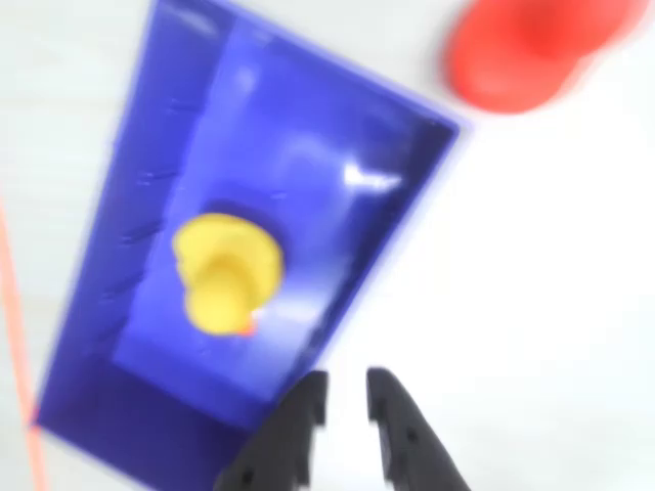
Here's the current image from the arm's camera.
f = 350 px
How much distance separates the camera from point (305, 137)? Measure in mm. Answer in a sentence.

In this image, the depth of point (305, 137) is roughly 193 mm.

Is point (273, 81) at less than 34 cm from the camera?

Yes.

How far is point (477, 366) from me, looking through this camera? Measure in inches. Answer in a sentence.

The depth of point (477, 366) is 7.6 in.

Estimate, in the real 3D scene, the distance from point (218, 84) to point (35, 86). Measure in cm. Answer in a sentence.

Measured in 3D, the distance from point (218, 84) to point (35, 86) is 12.4 cm.

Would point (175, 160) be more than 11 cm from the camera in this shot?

Yes.

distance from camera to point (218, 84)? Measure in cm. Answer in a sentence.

The camera sees point (218, 84) at a depth of 19.4 cm.

